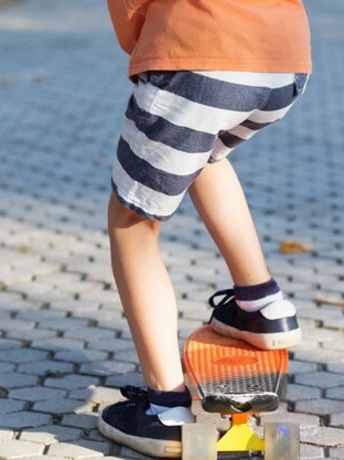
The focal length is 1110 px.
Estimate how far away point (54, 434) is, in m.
3.305
